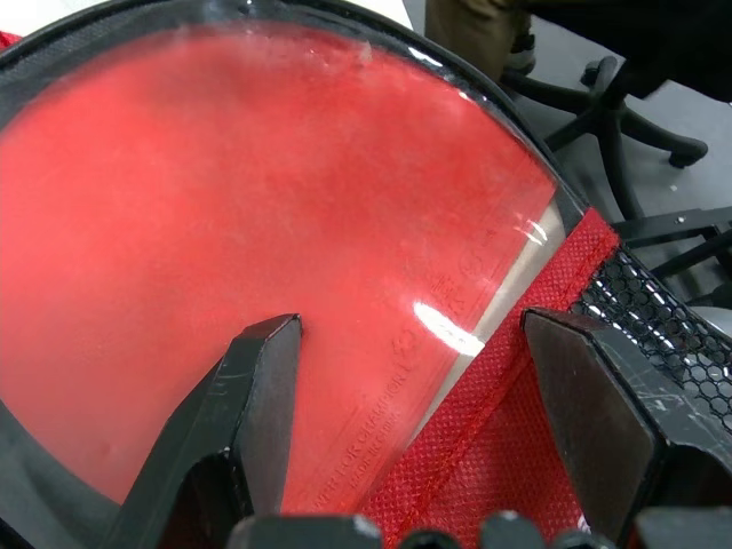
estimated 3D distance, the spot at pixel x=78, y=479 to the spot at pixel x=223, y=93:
11.0 cm.
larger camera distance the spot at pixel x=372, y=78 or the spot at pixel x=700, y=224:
The spot at pixel x=700, y=224.
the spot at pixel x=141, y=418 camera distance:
9.8 cm.
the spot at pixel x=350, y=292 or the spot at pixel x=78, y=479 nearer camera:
The spot at pixel x=78, y=479.
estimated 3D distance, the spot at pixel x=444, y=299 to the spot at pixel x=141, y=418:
7.8 cm.
